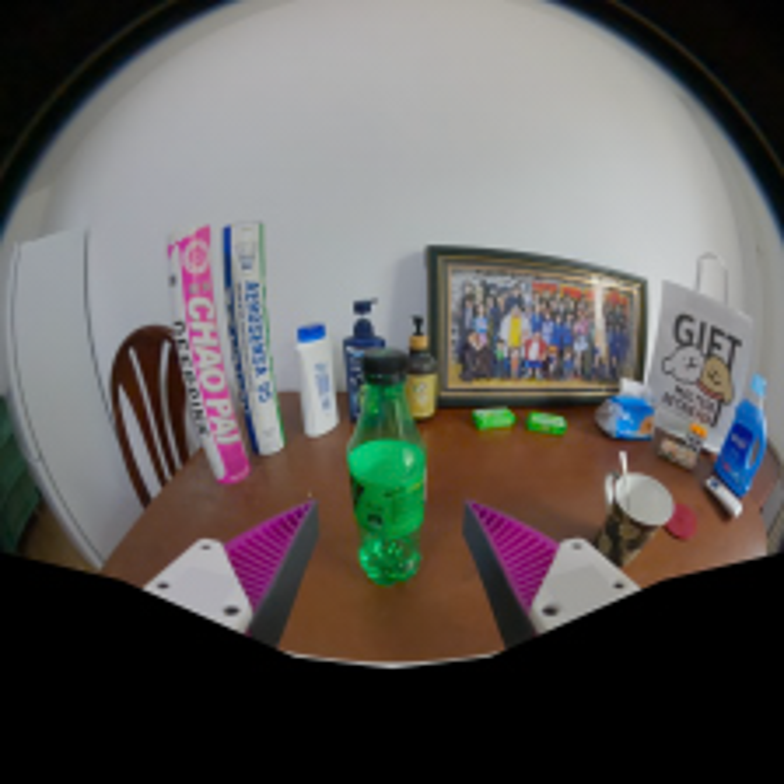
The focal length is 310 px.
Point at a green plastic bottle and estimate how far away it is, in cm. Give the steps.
Position in the image: (386, 460)
Endpoints: (351, 467), (425, 467)
Size in pixels = 425 - 351 = 74 px
Physical size ≈ 5.6 cm
Distance from the camera = focal length × physical size / size in pixels = 310 × 5.6 / 74 = 23.5 cm
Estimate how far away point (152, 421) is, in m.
0.625
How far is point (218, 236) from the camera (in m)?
0.630
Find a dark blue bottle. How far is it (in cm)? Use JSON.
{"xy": [362, 337], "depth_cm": 55.4}
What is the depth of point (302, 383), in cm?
53.1
